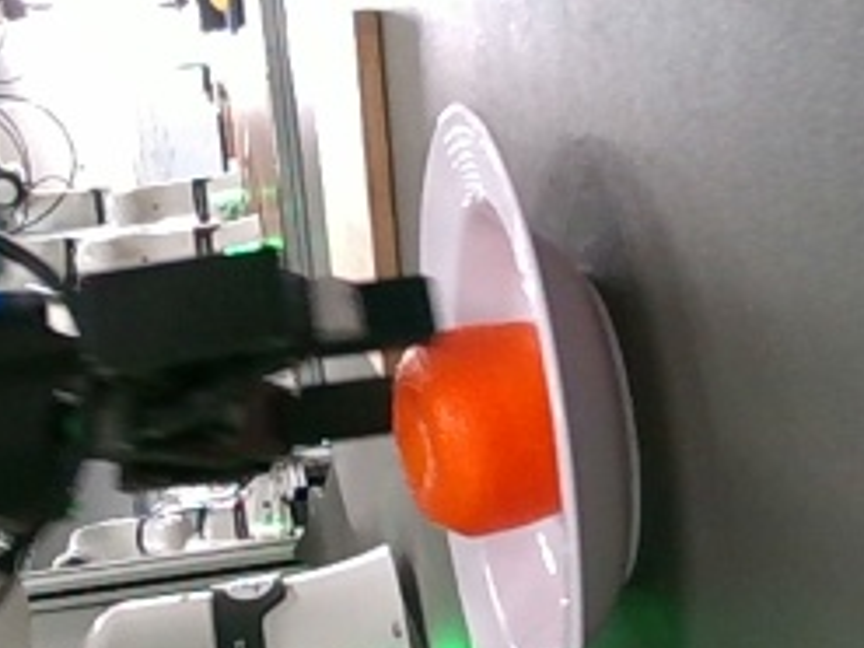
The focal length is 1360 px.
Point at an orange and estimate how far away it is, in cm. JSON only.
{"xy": [473, 432], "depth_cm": 39.4}
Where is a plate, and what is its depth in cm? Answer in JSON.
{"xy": [536, 583], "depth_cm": 48.5}
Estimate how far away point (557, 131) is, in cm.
44.2
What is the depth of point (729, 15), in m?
0.29
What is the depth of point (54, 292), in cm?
43.6
